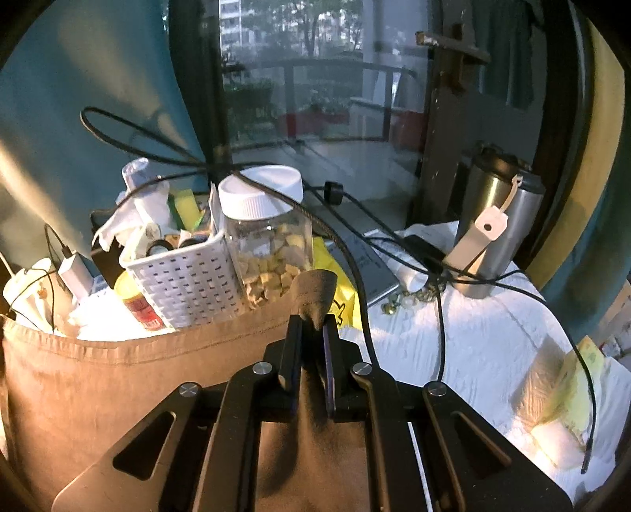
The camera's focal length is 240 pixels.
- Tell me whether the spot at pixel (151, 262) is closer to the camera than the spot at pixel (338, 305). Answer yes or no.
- yes
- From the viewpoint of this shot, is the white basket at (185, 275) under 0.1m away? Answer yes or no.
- no
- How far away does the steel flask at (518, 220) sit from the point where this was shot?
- 0.166m
